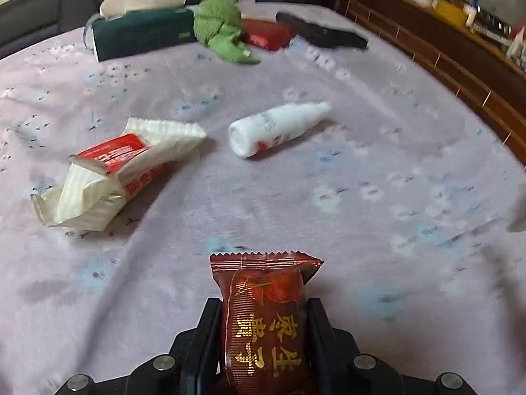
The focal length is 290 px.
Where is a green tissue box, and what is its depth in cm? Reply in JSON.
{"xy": [142, 30], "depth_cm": 29.2}
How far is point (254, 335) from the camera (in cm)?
9.0
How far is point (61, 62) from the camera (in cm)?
30.4
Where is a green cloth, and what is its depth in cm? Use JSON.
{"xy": [223, 30], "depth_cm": 31.0}
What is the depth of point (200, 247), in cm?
17.0
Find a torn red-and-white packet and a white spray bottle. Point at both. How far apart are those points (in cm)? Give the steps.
Torn red-and-white packet: at (118, 170), depth ≈ 15.0 cm
White spray bottle: at (276, 127), depth ≈ 21.0 cm
Offset in the image plane ≈ 10.2 cm
Depth offset = 21.0 − 15.0 = 6.0 cm
Distance = √(offset in the image plane² + depth offset²) = √(10.2² + 6.0²) = 11.8 cm
